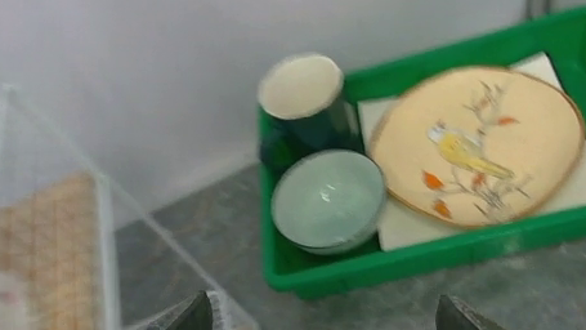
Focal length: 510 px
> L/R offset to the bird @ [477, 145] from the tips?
6.0 inches to the right
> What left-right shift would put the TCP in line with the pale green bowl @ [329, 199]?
0.1 inches to the right
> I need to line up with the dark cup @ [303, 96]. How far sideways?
0.9 inches to the left
